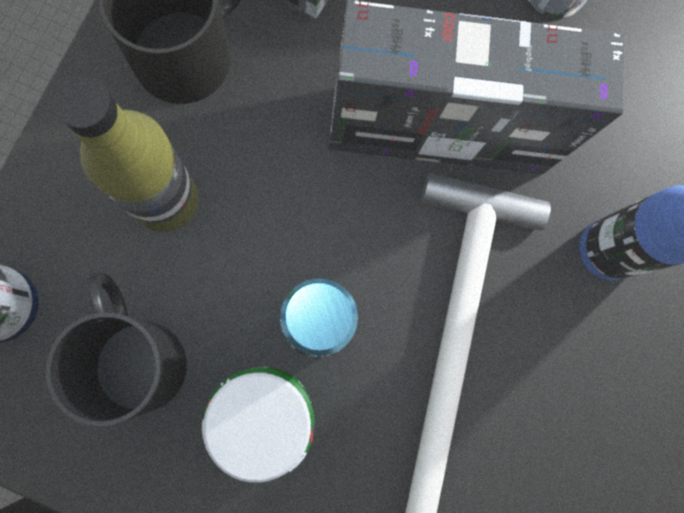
**Quick one: the box near x=472, y=87 or the point at x=490, y=229, which is farther out from the camera?**
point at x=490, y=229

**From where this photo was taken, how far away is the hammer near x=461, y=316? (Unit: mm) Leave out the unit.**
579

**How far off is the mug near x=113, y=362 from whoever took this picture? (Unit: mm) Leave out the unit.**
576

**Answer this for the image: the jar near x=258, y=424 closer to the camera than the point at x=510, y=194?**
yep

**The jar near x=258, y=424 and the point at x=381, y=186: distance? (Unit: mm) Leave out the unit.**
246

**Give the depth of the point at x=587, y=98 relative to the camera. (Unit: mm) Leave out the unit.**
473

